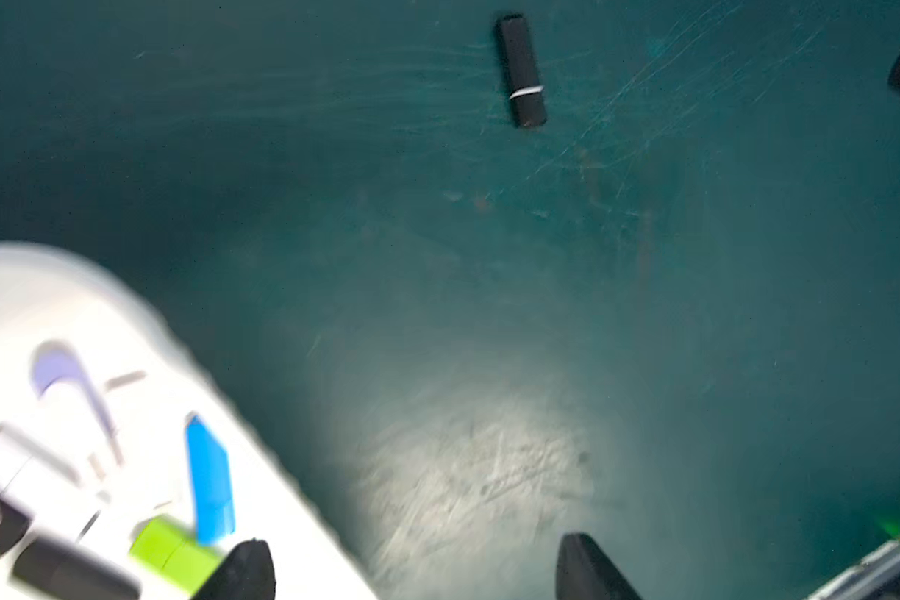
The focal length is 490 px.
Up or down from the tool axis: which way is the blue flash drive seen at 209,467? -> down
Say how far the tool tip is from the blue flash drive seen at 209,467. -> ~17.3cm
